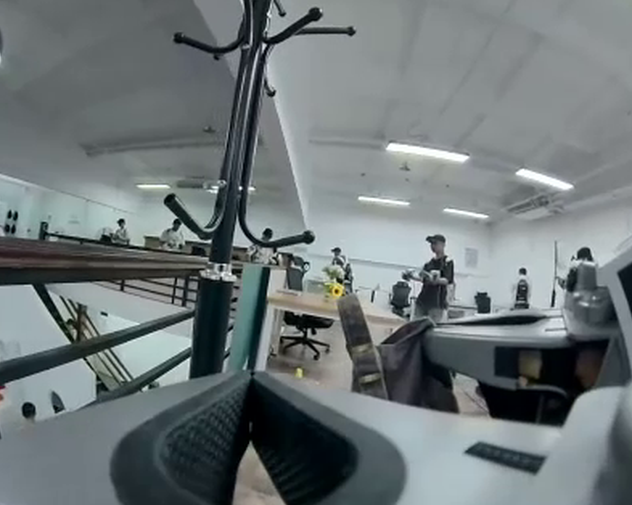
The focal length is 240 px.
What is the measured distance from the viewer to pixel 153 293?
3396 millimetres

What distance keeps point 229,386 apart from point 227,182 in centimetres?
28.3

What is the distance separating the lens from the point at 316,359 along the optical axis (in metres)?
2.722

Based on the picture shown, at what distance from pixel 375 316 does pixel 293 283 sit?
4.840 ft

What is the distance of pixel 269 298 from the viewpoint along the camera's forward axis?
174.0 centimetres

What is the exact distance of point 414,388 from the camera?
0.527 ft

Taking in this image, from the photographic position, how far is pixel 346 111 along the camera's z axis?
11.392ft

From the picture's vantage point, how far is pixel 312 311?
173.0 centimetres

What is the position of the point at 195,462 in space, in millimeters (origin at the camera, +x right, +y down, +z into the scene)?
(-35, 70, 58)

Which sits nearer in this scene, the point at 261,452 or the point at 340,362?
the point at 261,452

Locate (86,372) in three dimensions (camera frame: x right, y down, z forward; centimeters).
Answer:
(-282.5, 160.1, 200.4)

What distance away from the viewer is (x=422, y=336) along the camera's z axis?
0.178 metres

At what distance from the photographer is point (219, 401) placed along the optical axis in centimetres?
7.5

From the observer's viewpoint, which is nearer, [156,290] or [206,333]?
[206,333]

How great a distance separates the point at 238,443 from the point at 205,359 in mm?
256

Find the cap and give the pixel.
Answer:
[435,237]

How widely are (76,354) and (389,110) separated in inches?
162.35

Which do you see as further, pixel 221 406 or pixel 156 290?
pixel 156 290
